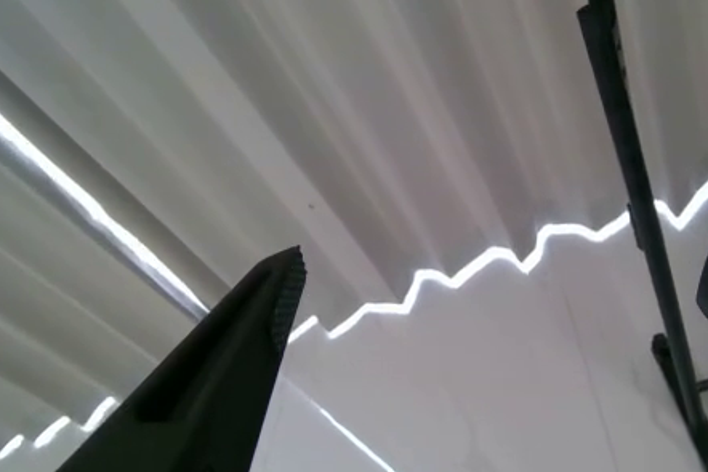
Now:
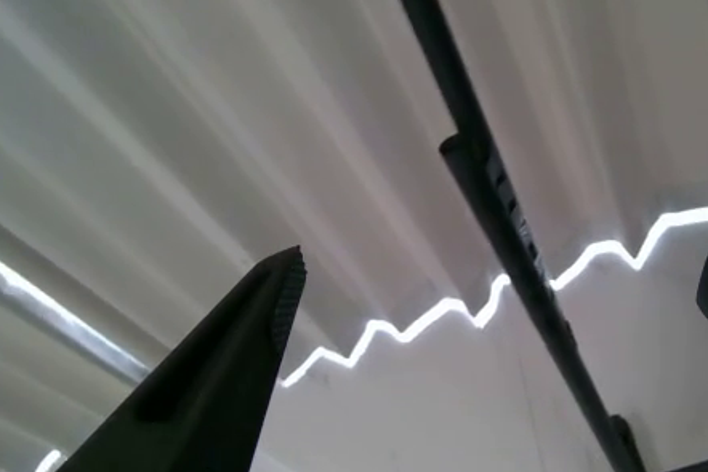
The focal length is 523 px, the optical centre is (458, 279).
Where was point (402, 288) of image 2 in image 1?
[454, 238]
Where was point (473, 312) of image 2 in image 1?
[520, 258]
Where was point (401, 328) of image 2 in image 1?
[450, 276]
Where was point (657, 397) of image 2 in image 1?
[695, 320]
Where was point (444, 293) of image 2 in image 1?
[492, 242]
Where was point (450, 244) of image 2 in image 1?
[499, 190]
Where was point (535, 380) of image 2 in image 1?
[580, 309]
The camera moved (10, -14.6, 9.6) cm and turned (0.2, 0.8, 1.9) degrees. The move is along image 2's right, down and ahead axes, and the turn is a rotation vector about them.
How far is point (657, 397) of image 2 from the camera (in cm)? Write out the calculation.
Match in image 1: (695, 320)
Lens distortion: small
With the camera's turn undone = (695, 320) rotated by (-0.2, -0.8, -1.9) degrees = (688, 314)
Parallax in y = 314 − 397 = -83 px
Pixels from centre = 314 − 279 = 35 px
Depth = (focal length × move down − pixels from centre × move ahead) / parallax = (523 × (-14.6) − 35 × 9.6) / (-83) = (-7635.8 − 336) / (-83) = -7971.8 / (-83) = 96.0 cm
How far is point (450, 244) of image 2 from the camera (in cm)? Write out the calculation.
Match in image 1: (499, 190)
Lens distortion: small
With the camera's turn undone = (499, 190) rotated by (-0.2, -0.8, -1.9) degrees = (489, 191)
Parallax in y = 191 − 244 = -53 px
Pixels from centre = 191 − 279 = -88 px
Depth = (focal length × move down − pixels from centre × move ahead) / parallax = (523 × (-14.6) − (-88) × 9.6) / (-53) = (-7635.8 − (-844.8)) / (-53) = -6791 / (-53) = 128.1 cm
